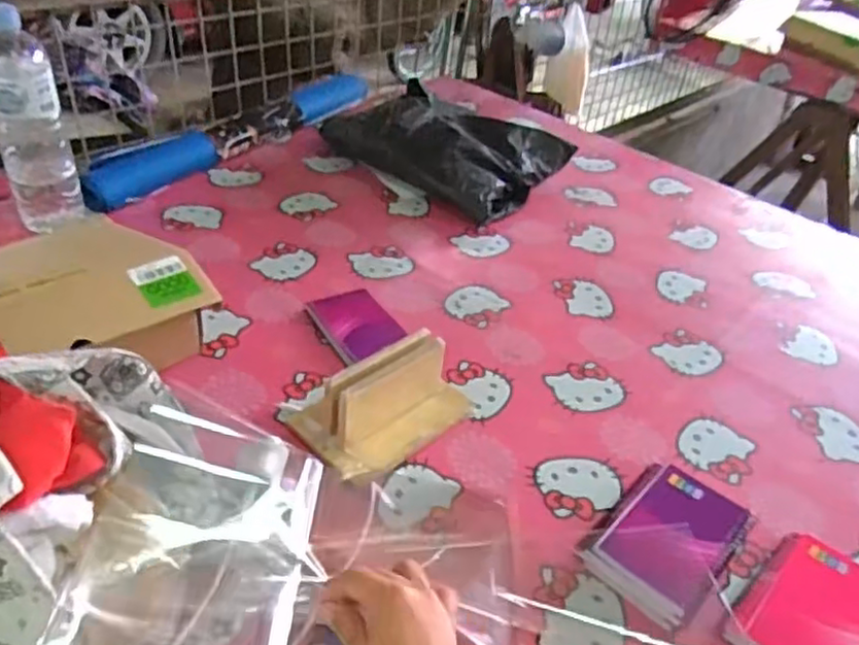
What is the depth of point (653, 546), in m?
0.585
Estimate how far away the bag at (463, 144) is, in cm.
114.1
